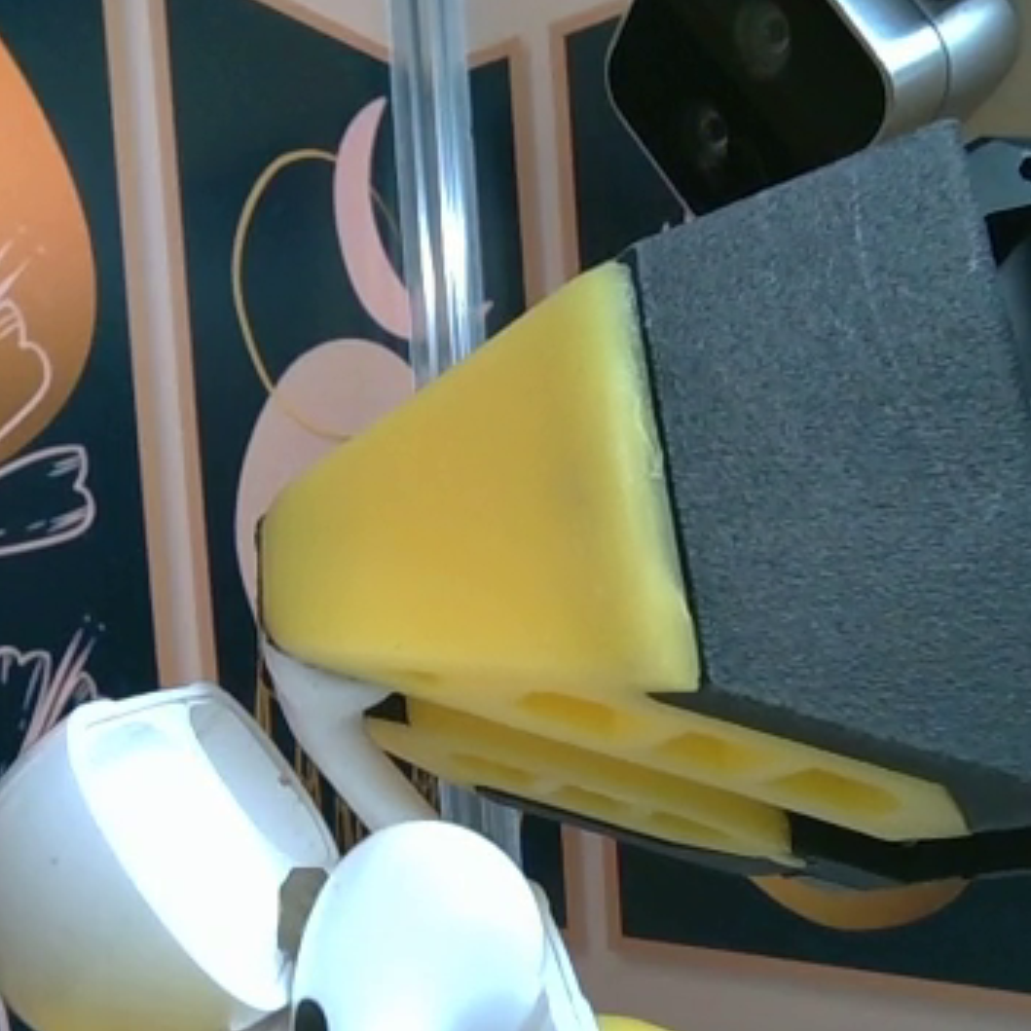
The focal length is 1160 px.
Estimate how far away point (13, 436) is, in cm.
55.4
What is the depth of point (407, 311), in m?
0.812
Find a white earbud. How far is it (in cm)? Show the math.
Pixel: (422, 965)
Endpoints: (301, 941), (545, 968)
Size in pixels = sqrt((545 - 301)^2 + (968 - 941)^2) = 245 px
True size: about 1.5 cm
Depth = focal length * true size / size in pixels = 1160 * 1.5 / 245 = 7.1 cm
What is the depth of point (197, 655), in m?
0.649
